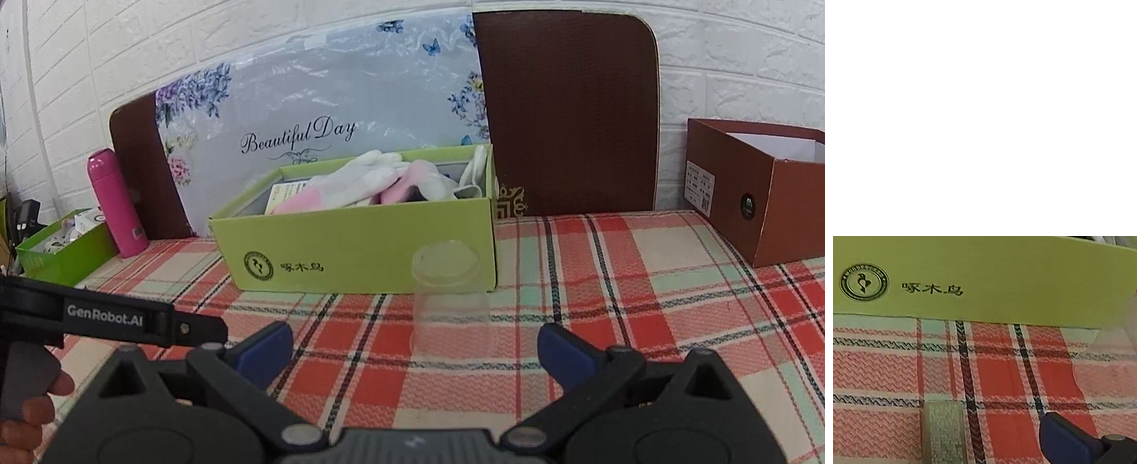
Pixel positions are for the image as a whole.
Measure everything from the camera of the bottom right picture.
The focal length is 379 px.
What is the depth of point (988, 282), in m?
0.282
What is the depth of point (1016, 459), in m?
0.224
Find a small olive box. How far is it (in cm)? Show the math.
Position in the image: (946, 457)
Edges: (922, 456), (968, 453)
Size in the image = sqrt((968 - 922)**2 + (456 - 453)**2) = 46 px
Real size ~ 2.5 cm
Distance from the camera = focal length * real size / size in the image = 379 * 2.5 / 46 = 20.6 cm
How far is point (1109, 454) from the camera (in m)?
0.087
